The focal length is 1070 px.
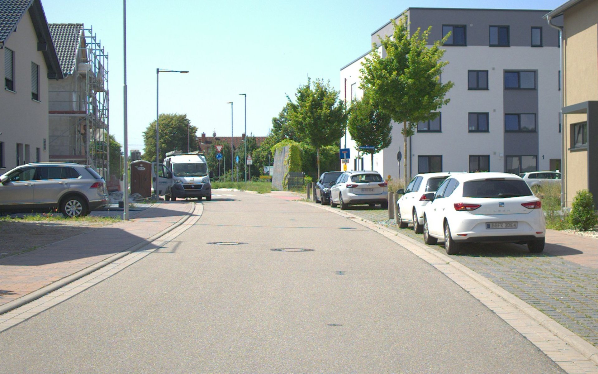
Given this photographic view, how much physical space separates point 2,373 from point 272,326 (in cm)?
332

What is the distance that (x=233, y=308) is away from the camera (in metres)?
11.7

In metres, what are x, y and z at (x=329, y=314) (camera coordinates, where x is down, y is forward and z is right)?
(1.39, 11.39, 0.34)

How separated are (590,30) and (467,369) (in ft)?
82.2

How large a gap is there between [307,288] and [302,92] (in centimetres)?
4120

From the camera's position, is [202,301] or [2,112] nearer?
[202,301]

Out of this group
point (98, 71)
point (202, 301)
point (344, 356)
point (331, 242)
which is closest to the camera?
point (344, 356)

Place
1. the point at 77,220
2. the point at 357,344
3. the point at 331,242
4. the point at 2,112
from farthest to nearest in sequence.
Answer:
1. the point at 2,112
2. the point at 77,220
3. the point at 331,242
4. the point at 357,344

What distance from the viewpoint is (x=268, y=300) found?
1251 cm

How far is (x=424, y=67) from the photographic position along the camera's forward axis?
29947 mm

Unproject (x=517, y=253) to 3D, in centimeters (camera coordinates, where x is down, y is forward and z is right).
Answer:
(126, 1921, 397)

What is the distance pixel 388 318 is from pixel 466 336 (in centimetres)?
131

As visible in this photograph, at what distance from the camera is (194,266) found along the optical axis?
16.6 metres

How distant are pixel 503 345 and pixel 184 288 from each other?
204 inches

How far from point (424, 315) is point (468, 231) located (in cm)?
738

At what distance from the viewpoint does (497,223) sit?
60.5 ft

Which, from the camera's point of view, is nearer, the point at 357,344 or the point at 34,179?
the point at 357,344

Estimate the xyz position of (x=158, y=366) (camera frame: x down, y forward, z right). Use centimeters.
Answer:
(141, 830, -108)

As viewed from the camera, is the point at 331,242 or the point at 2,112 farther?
the point at 2,112

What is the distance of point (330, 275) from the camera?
1551 cm

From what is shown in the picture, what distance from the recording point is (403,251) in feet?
66.3

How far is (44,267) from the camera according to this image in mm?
15565

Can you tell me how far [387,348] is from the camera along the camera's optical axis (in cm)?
923
